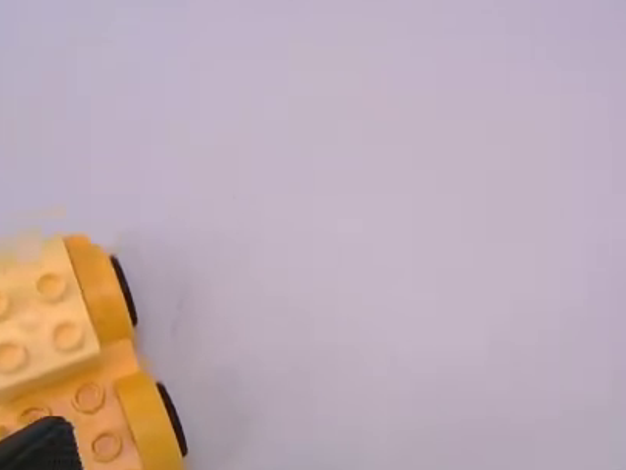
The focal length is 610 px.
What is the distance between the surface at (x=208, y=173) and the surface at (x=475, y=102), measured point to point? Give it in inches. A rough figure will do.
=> roughly 6 inches
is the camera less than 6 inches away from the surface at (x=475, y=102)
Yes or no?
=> no
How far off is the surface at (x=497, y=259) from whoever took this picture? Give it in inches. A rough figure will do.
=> roughly 11 inches
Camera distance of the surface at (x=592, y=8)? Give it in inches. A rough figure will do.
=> roughly 15 inches
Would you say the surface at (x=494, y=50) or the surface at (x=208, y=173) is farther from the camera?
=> the surface at (x=494, y=50)
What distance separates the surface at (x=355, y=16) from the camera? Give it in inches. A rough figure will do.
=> roughly 13 inches
